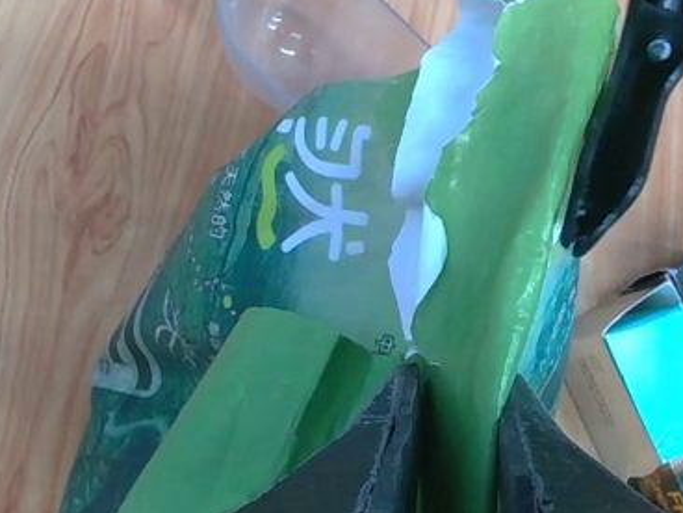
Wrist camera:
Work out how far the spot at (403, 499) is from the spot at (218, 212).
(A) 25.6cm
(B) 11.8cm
B

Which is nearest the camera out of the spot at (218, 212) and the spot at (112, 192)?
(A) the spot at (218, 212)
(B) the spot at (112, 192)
A

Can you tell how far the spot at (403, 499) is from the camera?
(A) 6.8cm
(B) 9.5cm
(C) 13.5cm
B

